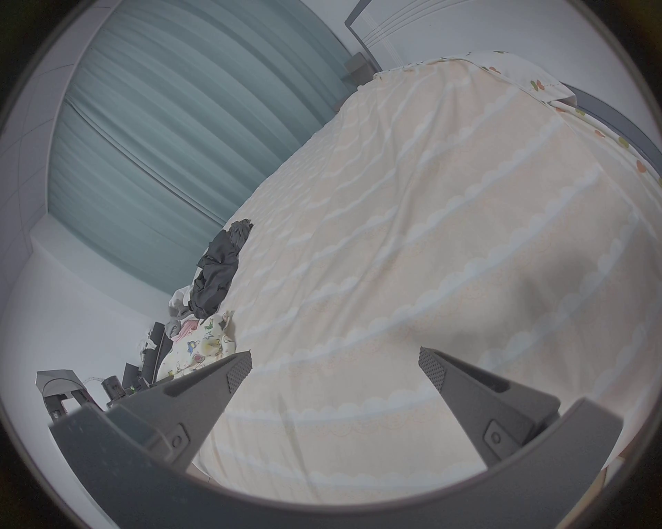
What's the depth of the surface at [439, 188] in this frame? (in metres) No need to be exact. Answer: 0.19 meters.
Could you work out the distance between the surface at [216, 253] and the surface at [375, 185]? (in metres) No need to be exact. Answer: 0.62 meters.
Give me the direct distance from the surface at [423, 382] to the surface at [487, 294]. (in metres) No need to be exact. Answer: 0.10 meters.
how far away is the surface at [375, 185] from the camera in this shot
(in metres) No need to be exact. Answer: 0.29 meters.
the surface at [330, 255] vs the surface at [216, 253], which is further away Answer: The surface at [216, 253].
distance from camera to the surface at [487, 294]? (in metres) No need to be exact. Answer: 0.12 meters.
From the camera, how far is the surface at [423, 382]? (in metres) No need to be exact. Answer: 0.13 meters.
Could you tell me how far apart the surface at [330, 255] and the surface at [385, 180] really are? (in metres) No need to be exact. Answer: 0.15 meters.
